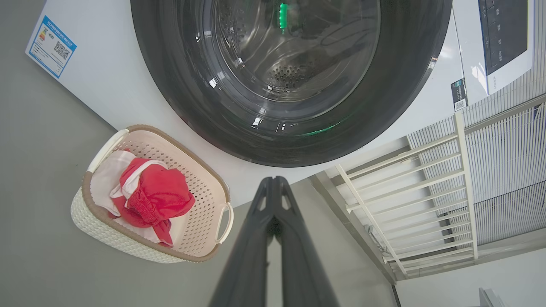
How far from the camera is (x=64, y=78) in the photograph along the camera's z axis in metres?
0.438

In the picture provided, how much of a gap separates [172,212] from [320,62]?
1.413 feet

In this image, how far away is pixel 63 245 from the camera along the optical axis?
0.355 metres

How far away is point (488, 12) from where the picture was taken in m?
0.313

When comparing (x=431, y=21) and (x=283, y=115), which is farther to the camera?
(x=283, y=115)

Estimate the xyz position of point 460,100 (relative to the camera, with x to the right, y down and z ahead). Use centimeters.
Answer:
(37.1, -9.6, 40.3)

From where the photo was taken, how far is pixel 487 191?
5.692ft

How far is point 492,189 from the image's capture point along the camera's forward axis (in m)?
1.721

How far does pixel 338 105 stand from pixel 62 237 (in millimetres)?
565

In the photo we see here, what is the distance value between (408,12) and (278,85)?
9.91 inches

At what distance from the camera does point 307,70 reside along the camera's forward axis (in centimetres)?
43.0

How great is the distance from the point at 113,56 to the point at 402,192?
2064 mm

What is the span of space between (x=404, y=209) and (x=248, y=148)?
2.027 metres

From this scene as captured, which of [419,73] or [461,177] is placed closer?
[419,73]

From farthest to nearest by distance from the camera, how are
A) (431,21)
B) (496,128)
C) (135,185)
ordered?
(496,128)
(135,185)
(431,21)

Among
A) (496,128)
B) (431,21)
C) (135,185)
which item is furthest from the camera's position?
(496,128)

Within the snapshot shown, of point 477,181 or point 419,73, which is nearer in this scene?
point 419,73

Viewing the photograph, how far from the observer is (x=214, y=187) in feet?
1.884

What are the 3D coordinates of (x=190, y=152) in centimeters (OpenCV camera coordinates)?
(-20.4, 0.9, 52.3)

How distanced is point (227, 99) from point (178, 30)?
0.151m

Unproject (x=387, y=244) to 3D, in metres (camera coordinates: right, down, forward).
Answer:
(1.227, 1.032, 2.229)

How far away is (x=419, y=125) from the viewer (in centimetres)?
44.1

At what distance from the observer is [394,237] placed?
7.192 ft
